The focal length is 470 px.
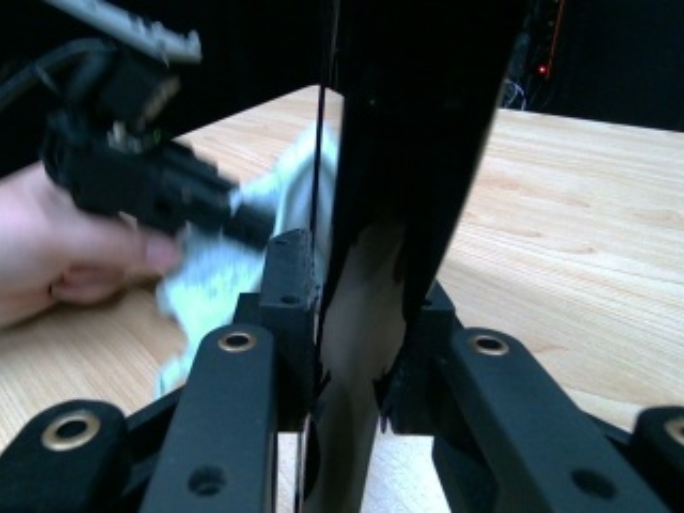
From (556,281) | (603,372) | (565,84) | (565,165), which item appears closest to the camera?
(603,372)

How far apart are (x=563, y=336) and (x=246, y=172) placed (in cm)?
31.3

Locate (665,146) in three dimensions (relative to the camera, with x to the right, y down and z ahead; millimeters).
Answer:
(281, -96, 432)

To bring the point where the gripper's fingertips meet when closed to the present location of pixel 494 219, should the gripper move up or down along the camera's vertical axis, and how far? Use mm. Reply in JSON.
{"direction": "up", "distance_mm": 34}

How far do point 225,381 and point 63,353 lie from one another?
24.4 cm

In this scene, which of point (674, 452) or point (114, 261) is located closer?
point (674, 452)

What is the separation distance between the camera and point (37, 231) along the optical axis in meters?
0.22

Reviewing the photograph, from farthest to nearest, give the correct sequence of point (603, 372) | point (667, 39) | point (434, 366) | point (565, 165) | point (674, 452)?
point (667, 39) > point (565, 165) > point (603, 372) > point (434, 366) > point (674, 452)

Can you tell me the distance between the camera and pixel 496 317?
26.4 centimetres

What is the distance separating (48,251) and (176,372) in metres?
0.09

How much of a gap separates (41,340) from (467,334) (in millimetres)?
277

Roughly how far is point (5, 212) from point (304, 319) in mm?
225

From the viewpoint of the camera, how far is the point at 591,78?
1.64m

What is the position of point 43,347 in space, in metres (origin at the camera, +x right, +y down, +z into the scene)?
(-0.178, 0.054, 0.260)

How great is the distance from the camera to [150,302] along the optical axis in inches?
11.42

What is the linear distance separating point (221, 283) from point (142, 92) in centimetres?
10.1

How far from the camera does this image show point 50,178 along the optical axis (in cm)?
22.4

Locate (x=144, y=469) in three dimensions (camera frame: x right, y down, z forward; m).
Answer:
(-0.027, 0.029, 0.061)

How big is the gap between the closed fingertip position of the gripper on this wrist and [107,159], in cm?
15.6

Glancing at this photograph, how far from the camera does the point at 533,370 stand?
0.07 meters

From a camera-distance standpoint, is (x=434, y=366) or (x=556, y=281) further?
(x=556, y=281)

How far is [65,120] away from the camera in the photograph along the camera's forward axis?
0.705 ft

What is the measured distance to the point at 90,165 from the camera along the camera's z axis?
211mm

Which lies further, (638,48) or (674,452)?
(638,48)

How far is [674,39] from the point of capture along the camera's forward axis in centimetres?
135.0

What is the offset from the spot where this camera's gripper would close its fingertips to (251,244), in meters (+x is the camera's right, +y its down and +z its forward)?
(-0.046, -0.013, 0.128)

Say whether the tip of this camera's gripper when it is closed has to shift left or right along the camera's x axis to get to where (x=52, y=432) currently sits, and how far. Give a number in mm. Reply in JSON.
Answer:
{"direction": "left", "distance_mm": 34}
